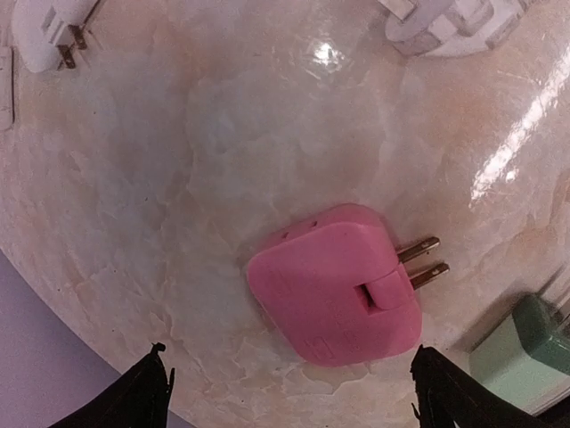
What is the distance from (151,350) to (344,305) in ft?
0.542

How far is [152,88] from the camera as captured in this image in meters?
0.118

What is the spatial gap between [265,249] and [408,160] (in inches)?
2.35

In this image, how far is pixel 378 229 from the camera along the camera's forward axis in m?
0.102

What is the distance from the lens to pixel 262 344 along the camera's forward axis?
160mm

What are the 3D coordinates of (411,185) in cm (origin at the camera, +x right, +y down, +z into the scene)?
(4.3, -1.0, 10.4)

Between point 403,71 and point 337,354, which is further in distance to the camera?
point 337,354

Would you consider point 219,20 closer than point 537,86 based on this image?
No

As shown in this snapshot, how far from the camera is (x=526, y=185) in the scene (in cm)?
8.9

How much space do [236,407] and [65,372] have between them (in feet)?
0.677

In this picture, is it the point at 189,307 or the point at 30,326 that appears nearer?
the point at 189,307

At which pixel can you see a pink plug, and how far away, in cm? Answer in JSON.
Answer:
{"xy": [334, 285], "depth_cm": 11.0}

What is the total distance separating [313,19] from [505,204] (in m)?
0.093

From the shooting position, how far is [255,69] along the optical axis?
10.3 cm

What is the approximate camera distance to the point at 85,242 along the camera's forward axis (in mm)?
175

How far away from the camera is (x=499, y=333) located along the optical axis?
10.7cm

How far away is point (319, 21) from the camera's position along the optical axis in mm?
90

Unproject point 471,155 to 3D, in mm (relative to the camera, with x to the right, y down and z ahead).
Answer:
(63, -20, 93)
